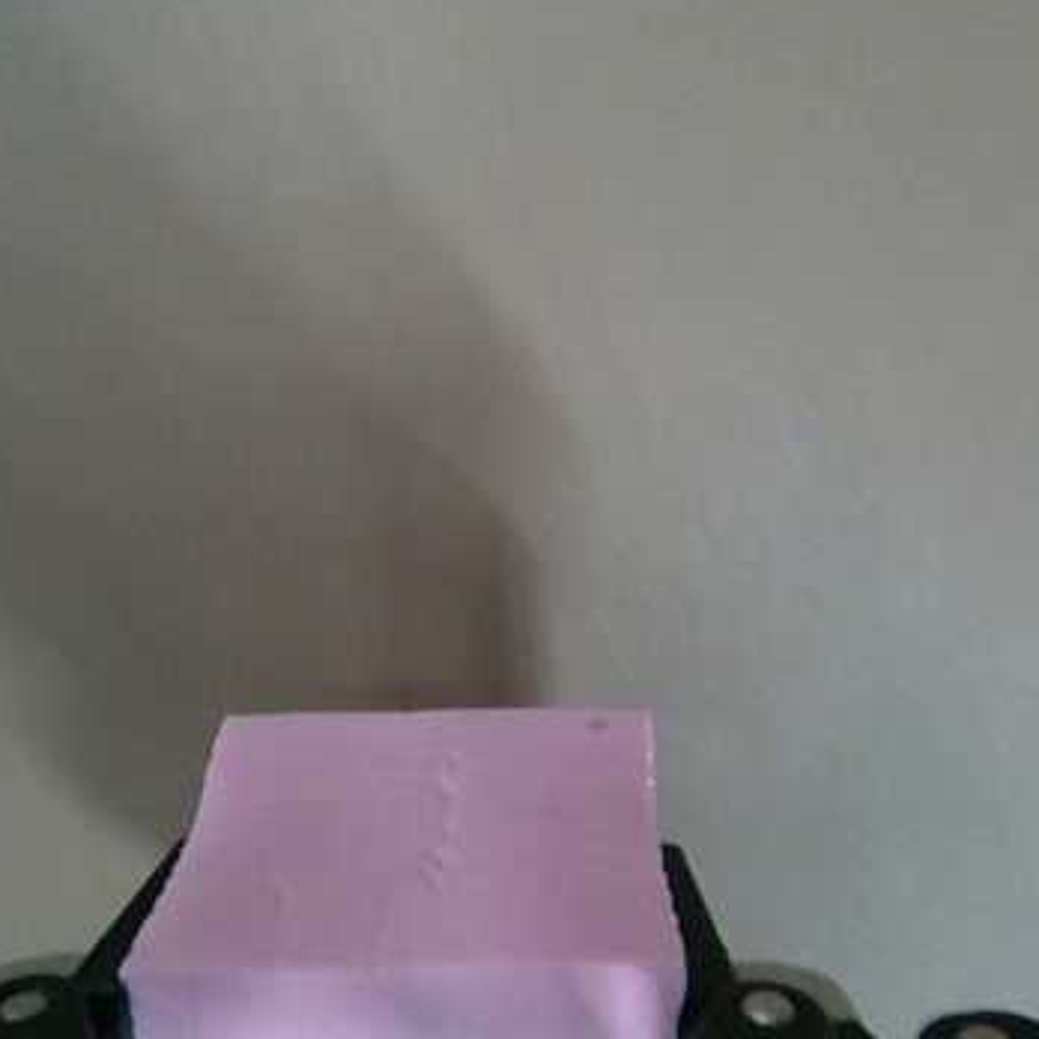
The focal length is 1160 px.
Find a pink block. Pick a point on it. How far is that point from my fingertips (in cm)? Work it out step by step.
Where the fingertips would meet: at (426, 939), depth ~ 16.4 cm
Pink block: at (407, 965), depth ~ 11.8 cm
Forward = object depth - fingertip depth = 11.8 - 16.4 = -4.6 cm
Right of the fingertips ~ 0.1 cm
Down from the fingertips ~ -1.5 cm
Total distance = sqrt(forward**2 + right**2 + down**2) = sqrt((-4.6)**2 + 0.1**2 + (-1.5)**2) = 4.8 cm
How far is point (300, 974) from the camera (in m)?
0.118
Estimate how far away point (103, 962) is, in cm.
12.5
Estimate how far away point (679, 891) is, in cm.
14.0
